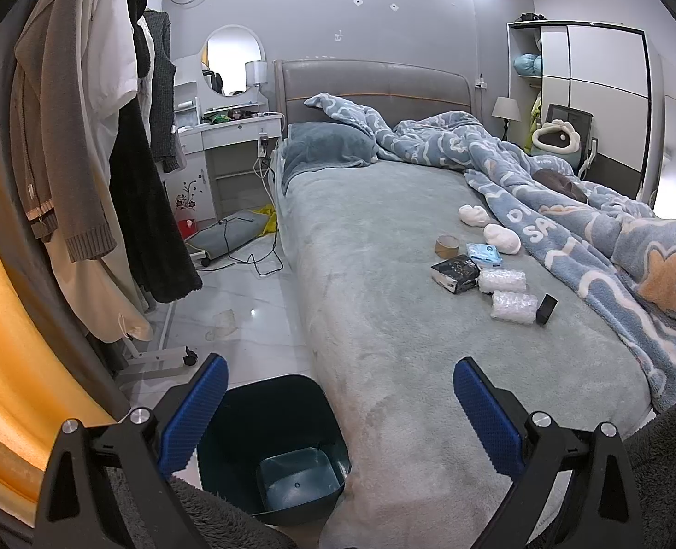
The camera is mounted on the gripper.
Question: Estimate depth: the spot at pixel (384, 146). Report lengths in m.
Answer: 1.223 meters

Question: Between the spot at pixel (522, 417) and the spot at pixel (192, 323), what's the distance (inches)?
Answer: 43.6 inches

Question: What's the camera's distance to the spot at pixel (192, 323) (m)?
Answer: 0.975 meters

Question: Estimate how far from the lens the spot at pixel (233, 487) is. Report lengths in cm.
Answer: 37.9 centimeters

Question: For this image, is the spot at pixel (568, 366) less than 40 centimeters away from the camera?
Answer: yes

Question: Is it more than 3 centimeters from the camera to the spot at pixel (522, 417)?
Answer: yes

